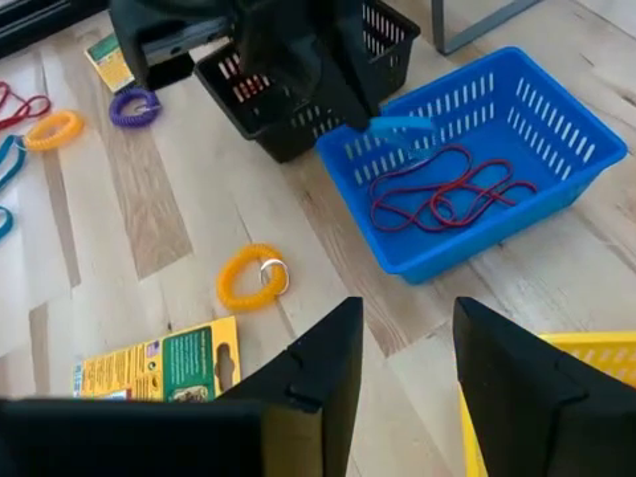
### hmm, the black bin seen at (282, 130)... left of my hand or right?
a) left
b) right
a

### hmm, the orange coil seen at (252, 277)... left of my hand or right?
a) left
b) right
a

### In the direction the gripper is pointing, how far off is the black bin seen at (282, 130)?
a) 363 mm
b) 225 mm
b

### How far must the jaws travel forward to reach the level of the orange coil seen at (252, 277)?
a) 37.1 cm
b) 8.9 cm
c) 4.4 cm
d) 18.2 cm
d

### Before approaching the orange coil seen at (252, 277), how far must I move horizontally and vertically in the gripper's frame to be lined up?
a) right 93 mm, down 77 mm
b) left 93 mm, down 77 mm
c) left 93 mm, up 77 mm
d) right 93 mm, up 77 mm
b

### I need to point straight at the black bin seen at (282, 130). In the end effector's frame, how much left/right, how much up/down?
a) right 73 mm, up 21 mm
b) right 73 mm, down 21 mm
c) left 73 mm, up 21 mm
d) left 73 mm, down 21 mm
c

